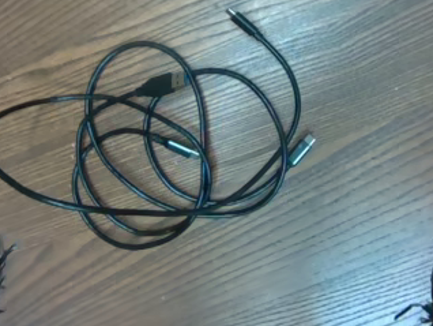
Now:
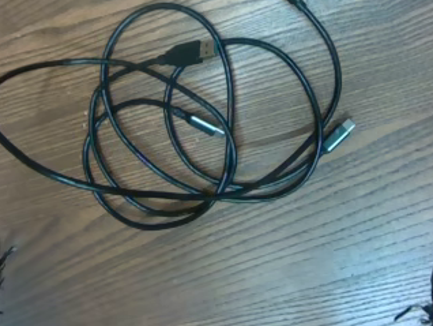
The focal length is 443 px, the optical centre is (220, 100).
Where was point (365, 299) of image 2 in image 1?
[339, 301]
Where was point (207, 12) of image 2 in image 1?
[178, 47]
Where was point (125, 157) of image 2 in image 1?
[112, 183]
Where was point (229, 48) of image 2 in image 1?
[199, 78]
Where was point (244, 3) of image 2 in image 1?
[210, 37]
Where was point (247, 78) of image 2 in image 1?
[216, 104]
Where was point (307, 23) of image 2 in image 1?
[266, 52]
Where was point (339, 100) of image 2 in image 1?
[300, 118]
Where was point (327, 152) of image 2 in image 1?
[292, 165]
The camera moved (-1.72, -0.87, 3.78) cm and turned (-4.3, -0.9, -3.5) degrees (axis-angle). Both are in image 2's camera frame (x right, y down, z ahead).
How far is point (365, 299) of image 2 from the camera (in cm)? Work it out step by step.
Same point in image 1: (339, 301)
Lens distortion: small
Corrected for the turn = (339, 301) rotated by (4.3, 0.9, 3.5) degrees = (331, 270)
Shift in x = 331 - 365 = -34 px
Pixels from centre = 331 - 220 = 111 px
Depth = (focal length * move right - pixels from centre * move ahead) / shift = (443 * (-1.72) - 111 * 3.78) / (-34) = (-761.96 - 419.58) / (-34) = -1181.54 / (-34) = 34.8 cm
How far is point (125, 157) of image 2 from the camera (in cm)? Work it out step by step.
Same point in image 1: (112, 183)
Lens distortion: small
Corrected for the turn = (112, 183) rotated by (4.3, 0.9, 3.5) degrees = (117, 142)
Shift in y = 142 - 157 = -15 px
Pixels from centre = 142 - 100 = 42 px
Depth = (focal length * move down - pixels from centre * move ahead) / shift = (443 * (-0.87) - 42 * 3.78) / (-15) = (-385.41 - 158.76) / (-15) = -544.17 / (-15) = 36.3 cm
